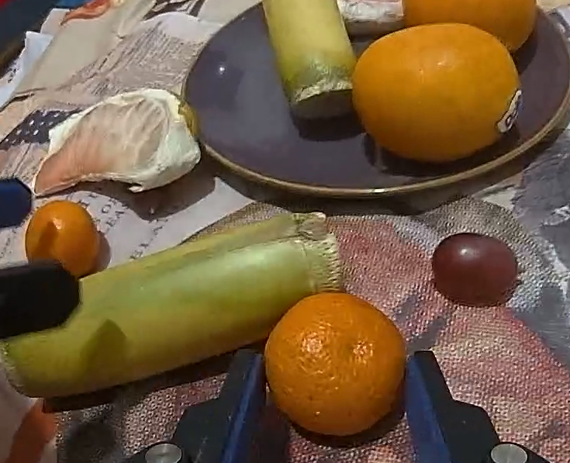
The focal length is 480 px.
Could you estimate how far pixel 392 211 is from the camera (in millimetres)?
172

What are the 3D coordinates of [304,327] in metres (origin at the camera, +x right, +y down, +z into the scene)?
(0.005, 0.023, 0.115)

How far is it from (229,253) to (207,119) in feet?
0.344

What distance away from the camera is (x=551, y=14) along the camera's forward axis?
0.229 meters

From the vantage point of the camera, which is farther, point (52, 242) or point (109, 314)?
point (52, 242)

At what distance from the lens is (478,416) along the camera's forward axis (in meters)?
0.086

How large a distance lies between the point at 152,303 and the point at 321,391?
54mm

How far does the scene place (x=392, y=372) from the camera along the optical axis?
0.366 ft

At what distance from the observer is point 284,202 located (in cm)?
18.8

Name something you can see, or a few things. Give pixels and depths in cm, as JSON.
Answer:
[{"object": "dark grape", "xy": [473, 267], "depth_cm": 13.5}, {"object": "small mandarin", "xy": [335, 362], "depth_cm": 10.9}, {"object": "dark plate", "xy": [252, 139], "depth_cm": 20.9}]

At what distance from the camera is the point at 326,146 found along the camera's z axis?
205 mm

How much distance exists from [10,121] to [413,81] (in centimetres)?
33.3

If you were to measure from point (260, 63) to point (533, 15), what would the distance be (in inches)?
5.64

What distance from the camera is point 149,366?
0.443 ft

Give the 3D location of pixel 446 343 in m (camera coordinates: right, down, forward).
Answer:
(0.047, 0.033, 0.132)

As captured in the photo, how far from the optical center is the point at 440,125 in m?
0.152

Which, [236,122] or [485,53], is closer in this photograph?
[485,53]

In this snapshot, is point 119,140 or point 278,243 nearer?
point 278,243
